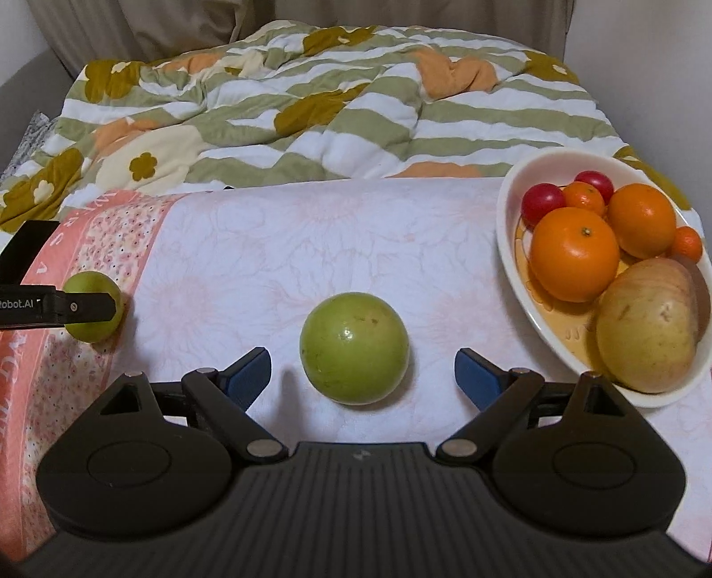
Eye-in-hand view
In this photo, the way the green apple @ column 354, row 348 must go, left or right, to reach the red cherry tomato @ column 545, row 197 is right.
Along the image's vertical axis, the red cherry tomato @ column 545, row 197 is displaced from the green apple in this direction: up.
